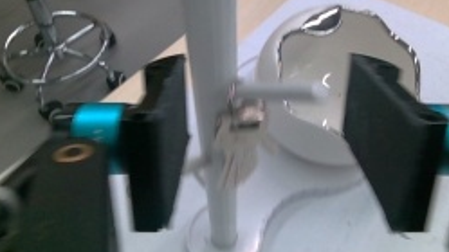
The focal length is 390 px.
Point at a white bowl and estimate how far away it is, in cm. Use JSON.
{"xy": [307, 47], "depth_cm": 35.9}
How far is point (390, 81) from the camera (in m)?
0.094
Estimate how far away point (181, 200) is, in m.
0.327
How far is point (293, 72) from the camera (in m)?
0.362
